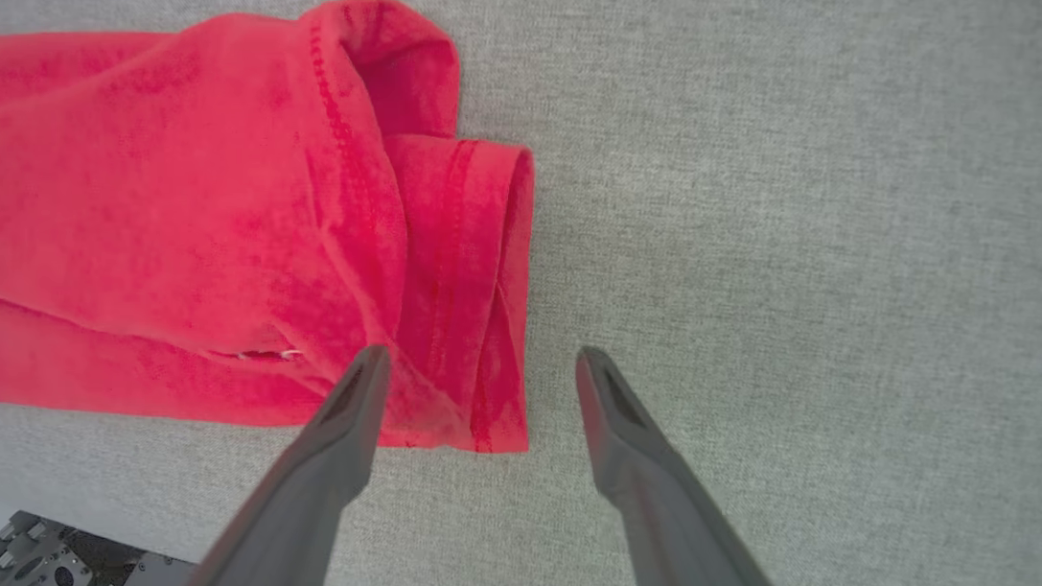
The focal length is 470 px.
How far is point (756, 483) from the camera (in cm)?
14.2
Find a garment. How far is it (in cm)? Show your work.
Position in the image: (150, 219)
Opposite edges: (191, 419), (200, 23)
Size in the image = sqrt((200 - 191)^2 + (419 - 23)^2) = 396 px
Actual size ≈ 12.9 cm
Distance = focal length * actual size / size in the image = 470 * 12.9 / 396 = 15.3 cm
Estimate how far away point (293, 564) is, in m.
0.063
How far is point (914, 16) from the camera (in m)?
0.129
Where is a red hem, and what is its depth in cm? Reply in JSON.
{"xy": [476, 296], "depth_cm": 12.8}
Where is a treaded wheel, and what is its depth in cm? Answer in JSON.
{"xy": [0, 574], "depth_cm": 41.5}
